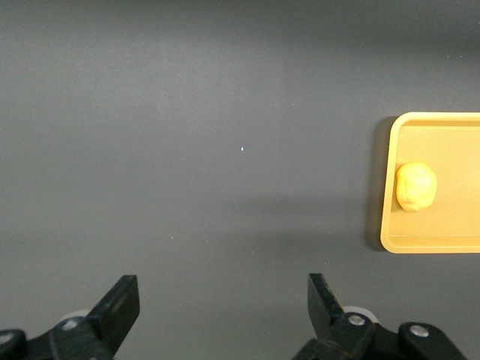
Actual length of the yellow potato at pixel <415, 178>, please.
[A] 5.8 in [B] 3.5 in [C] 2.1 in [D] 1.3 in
[B] 3.5 in
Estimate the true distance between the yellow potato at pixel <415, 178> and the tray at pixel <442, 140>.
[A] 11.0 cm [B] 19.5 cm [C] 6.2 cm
[A] 11.0 cm
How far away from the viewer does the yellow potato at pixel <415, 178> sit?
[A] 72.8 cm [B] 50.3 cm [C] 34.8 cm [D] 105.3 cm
[B] 50.3 cm
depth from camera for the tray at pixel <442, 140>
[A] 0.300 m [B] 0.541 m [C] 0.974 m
[B] 0.541 m
